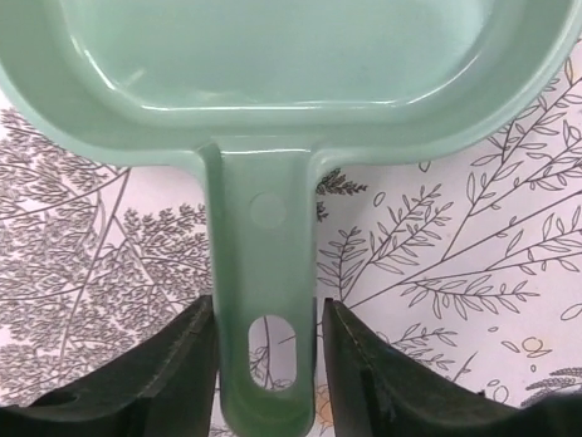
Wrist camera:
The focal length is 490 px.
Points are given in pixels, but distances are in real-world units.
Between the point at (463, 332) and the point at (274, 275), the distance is 3 inches.
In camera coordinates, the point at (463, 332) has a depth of 6 inches.
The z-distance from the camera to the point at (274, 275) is 5 inches.
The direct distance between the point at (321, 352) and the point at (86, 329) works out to 4 inches.
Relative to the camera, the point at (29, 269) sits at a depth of 7 inches.
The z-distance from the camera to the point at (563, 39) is 4 inches.
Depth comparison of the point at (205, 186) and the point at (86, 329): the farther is the point at (86, 329).
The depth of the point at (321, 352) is 7 inches.
